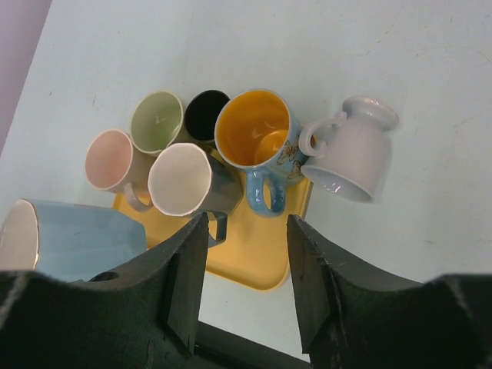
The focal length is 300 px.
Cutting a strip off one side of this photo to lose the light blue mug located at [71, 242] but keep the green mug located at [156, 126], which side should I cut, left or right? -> left
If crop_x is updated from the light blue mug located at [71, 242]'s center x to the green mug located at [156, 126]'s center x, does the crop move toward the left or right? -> right
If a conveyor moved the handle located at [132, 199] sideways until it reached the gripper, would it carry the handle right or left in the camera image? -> right
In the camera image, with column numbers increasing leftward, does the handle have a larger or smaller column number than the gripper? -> larger
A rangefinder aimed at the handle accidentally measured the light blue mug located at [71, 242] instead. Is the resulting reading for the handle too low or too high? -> too low
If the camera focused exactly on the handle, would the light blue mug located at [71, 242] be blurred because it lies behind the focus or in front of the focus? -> in front of the focus
